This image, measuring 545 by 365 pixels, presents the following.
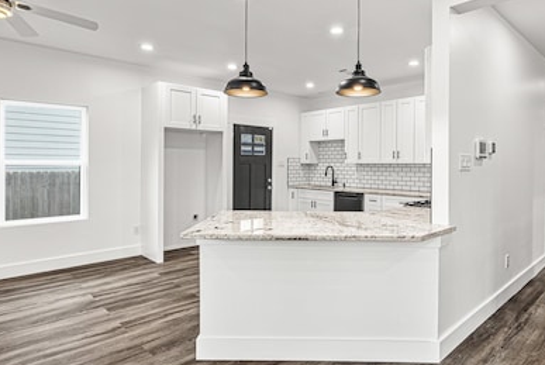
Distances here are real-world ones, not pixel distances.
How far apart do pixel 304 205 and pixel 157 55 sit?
367 centimetres

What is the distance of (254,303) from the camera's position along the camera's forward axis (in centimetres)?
263

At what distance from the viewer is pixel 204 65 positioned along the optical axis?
538cm

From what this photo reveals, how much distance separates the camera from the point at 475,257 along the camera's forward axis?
3.05m

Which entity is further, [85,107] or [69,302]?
[85,107]

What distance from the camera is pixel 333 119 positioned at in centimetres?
687

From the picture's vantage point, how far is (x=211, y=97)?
5.62 meters

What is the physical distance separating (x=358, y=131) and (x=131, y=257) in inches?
158

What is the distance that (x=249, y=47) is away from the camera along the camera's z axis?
14.7 feet

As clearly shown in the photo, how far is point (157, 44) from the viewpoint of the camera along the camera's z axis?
450 cm

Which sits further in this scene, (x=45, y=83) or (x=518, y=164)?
(x=45, y=83)

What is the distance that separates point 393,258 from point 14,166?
4.42 m

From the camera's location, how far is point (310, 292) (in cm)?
259

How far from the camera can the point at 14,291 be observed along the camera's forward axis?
4.20 metres

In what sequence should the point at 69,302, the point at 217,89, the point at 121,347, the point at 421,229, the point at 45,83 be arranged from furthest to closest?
the point at 217,89
the point at 45,83
the point at 69,302
the point at 121,347
the point at 421,229

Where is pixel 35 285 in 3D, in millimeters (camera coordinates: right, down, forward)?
(-2539, 1096, 4376)

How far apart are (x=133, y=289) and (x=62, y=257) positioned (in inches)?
54.2

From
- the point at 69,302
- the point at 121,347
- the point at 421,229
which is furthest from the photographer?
the point at 69,302

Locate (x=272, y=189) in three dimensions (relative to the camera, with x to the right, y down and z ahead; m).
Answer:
(0.02, 0.11, 7.11)

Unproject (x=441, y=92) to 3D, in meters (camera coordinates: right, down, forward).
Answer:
(1.21, -0.65, 2.62)

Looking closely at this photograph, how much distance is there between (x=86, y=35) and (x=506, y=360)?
490 cm

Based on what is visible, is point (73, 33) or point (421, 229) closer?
point (421, 229)

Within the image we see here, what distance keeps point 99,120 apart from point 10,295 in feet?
7.35
